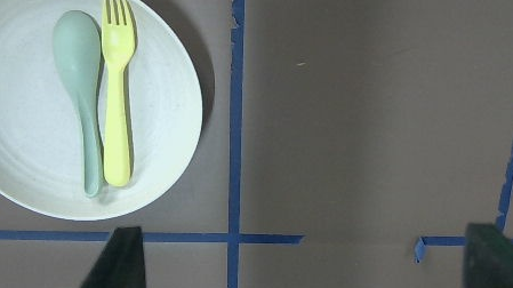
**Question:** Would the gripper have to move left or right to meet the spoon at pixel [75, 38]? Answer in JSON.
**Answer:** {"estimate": "left"}

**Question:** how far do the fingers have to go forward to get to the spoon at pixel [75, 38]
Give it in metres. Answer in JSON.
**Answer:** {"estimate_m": 0.254}

